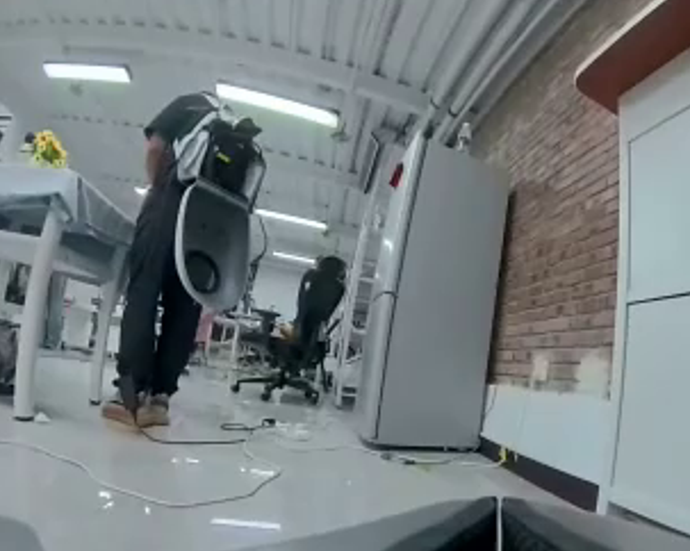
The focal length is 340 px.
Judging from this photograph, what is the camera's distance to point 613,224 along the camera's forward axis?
898mm

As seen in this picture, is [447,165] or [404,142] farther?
[404,142]

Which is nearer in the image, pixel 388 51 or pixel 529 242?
pixel 529 242

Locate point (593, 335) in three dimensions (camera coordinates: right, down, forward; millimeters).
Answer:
(772, 182, 883)

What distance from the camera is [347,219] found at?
16.782 feet

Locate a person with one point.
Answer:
(169,253)

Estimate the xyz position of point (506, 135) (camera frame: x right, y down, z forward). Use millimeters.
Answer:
(987, -970, 2064)

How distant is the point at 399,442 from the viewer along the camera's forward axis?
1.377m

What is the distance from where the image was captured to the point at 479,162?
170.4cm

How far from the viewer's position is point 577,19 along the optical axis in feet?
4.826

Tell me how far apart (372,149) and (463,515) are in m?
4.123

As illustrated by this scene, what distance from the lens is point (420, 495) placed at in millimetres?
874

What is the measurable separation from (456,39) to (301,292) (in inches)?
91.59

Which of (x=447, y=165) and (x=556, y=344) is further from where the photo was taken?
(x=447, y=165)

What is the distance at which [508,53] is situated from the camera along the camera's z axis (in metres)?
1.960

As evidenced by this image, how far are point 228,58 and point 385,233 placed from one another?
2.508 meters

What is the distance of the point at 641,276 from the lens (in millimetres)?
223

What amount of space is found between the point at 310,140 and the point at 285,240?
1.390 meters
